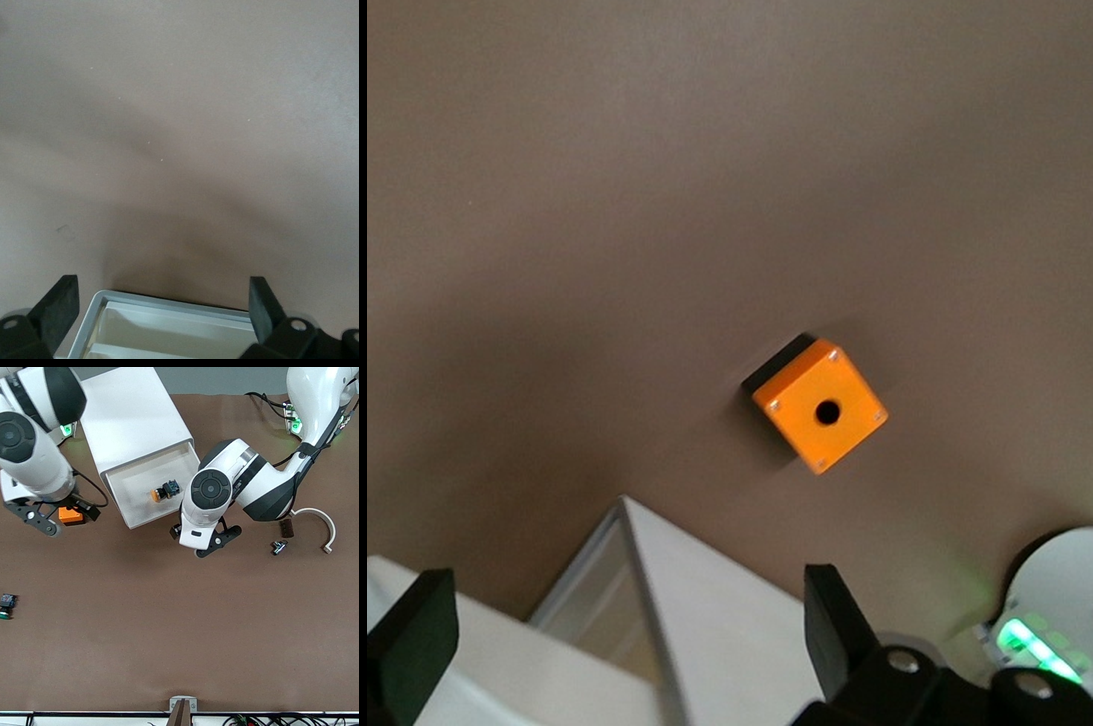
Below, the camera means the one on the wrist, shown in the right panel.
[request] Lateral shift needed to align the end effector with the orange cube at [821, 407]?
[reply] That's 5.3 in to the right.
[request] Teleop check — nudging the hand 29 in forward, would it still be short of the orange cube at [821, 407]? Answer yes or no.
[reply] no
